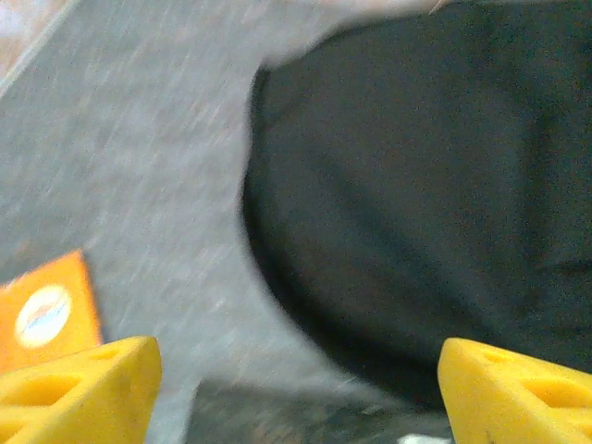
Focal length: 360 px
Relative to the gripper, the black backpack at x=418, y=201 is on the right.
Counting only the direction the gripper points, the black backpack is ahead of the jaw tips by 16 cm.
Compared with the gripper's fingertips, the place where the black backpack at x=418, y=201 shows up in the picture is higher.
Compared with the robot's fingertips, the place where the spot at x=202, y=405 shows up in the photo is lower.
